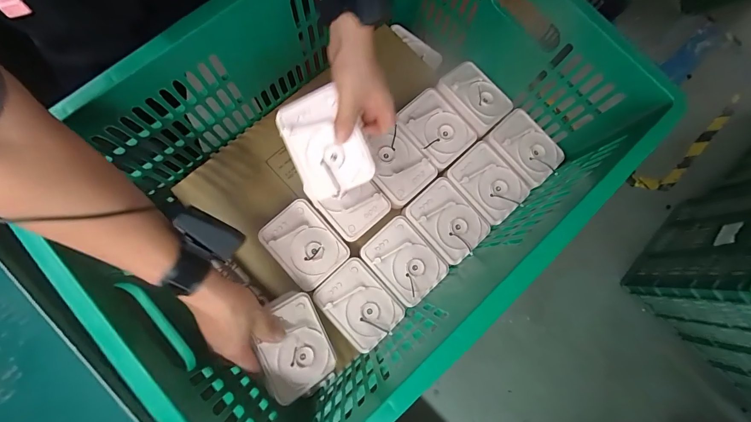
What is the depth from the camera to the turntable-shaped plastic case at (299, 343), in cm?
46.5
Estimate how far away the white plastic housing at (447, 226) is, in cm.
55.1
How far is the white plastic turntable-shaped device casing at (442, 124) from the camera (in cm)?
57.2
